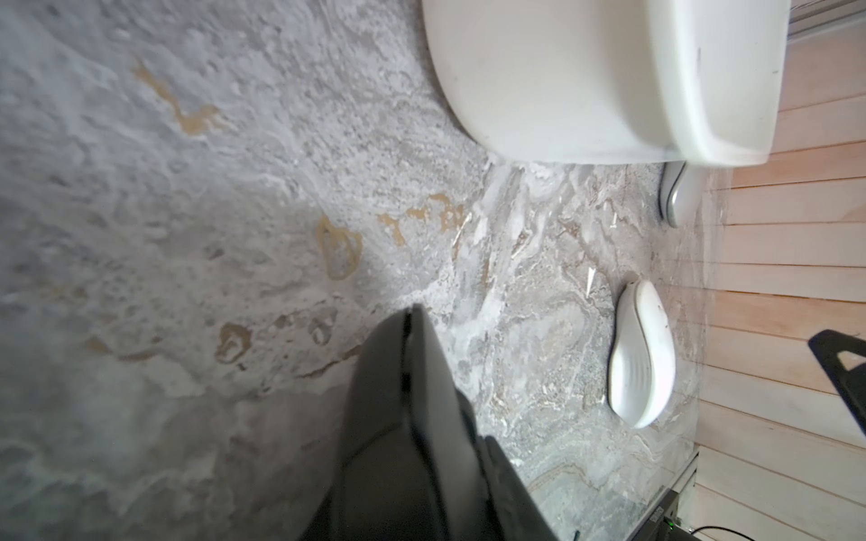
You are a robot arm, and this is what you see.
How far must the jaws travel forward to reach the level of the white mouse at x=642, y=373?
100 mm

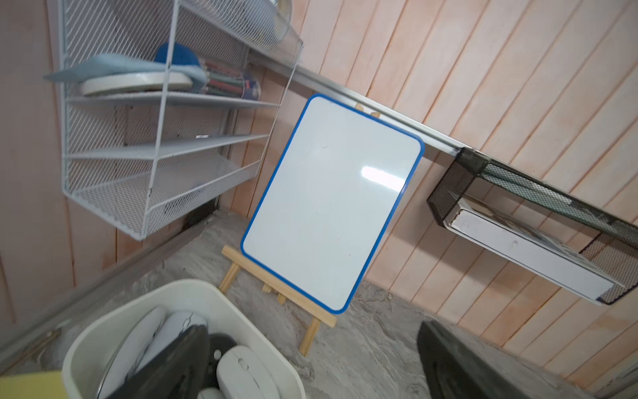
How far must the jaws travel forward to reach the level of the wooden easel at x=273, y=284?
201 mm

